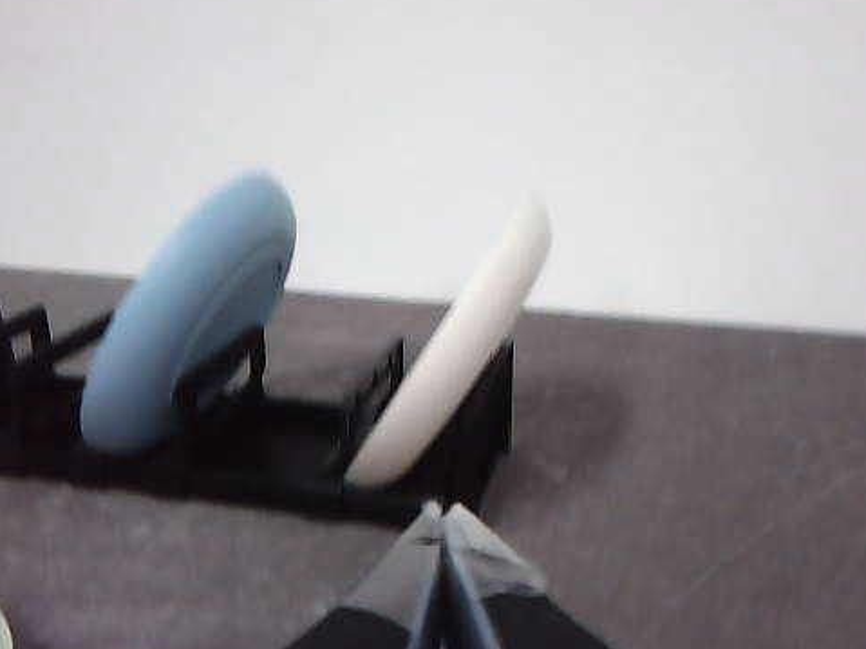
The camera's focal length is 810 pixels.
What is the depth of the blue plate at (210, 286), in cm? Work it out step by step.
Physical span: about 17.9 cm
Edges: (83, 437), (287, 198)
Span in pixels = sqrt((287 - 83)^2 + (437 - 198)^2) = 314 px
Distance = focal length * physical span / span in pixels = 810 * 17.9 / 314 = 46.2 cm
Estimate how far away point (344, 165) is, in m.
0.796
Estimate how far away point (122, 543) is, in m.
0.454
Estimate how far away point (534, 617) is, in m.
0.095
